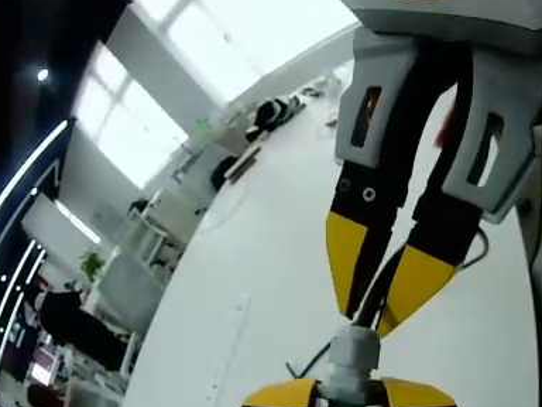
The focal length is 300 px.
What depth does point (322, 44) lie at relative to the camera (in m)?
2.037

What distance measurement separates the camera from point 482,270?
0.322 metres

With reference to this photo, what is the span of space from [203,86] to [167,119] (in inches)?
25.90

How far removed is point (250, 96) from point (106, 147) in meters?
2.334

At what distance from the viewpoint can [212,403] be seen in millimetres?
518

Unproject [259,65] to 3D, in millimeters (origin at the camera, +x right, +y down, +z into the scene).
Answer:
(-158, -1171, 2375)

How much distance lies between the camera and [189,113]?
9.454ft

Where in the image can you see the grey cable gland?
(350, 366)

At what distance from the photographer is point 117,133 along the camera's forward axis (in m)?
3.386

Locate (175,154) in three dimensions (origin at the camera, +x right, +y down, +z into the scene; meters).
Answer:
(-1.079, -0.554, 3.203)

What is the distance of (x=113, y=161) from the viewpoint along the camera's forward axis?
12.207ft

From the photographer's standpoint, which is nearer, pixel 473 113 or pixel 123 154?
pixel 473 113

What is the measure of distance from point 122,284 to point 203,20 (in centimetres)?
213.9

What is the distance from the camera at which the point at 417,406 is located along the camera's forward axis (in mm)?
65

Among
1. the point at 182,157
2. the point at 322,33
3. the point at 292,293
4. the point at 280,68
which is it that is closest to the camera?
the point at 292,293

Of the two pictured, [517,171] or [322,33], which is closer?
[517,171]

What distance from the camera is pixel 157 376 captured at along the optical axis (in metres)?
0.752

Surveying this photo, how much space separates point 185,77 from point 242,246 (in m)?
2.344
